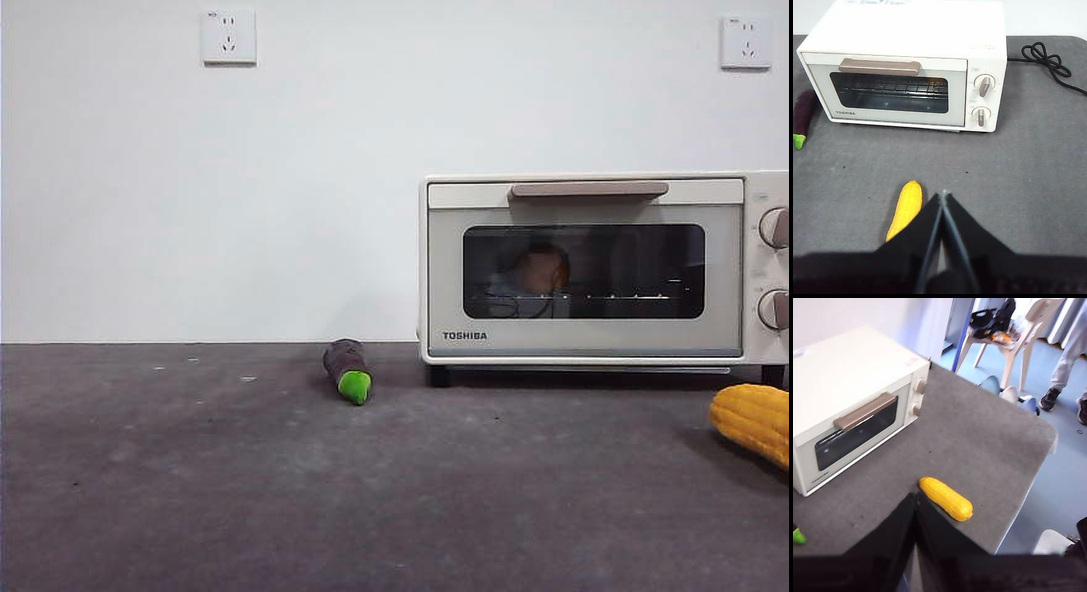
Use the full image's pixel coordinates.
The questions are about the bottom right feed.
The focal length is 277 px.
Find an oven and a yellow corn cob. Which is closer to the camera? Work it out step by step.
Oven: pixel (806, 389), depth ≈ 49.5 cm
Yellow corn cob: pixel (945, 499), depth ≈ 58.4 cm
Depths: 49.5 < 58.4
Closer: oven
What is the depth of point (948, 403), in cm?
85.7
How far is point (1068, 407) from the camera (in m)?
2.335
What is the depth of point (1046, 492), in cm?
169.3
